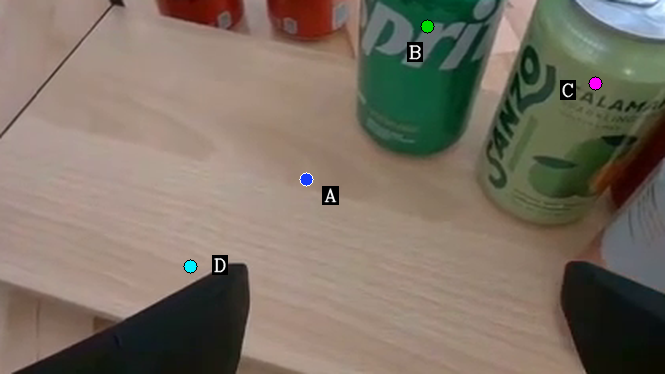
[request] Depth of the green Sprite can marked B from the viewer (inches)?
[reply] 8.4
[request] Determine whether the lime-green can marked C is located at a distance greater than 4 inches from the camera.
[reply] yep
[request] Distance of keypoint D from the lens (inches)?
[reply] 10.4
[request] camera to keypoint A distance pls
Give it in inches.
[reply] 11.5
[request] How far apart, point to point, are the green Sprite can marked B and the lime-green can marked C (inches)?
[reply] 2.8
